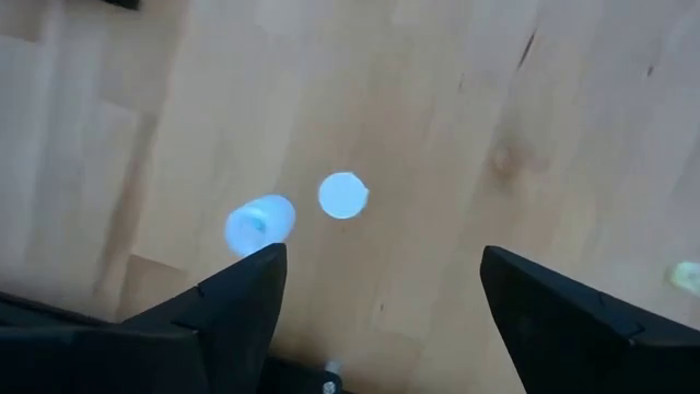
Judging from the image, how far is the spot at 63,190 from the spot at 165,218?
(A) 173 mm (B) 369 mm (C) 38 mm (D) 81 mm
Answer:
(D) 81 mm
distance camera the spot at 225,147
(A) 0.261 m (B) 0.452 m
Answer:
(A) 0.261 m
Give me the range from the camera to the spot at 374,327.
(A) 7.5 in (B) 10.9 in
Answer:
(B) 10.9 in
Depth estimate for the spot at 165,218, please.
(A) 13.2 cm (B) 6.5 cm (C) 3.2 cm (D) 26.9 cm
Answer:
(D) 26.9 cm
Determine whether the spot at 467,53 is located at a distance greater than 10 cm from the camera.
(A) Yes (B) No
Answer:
(A) Yes
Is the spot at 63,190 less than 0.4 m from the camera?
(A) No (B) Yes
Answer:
(B) Yes
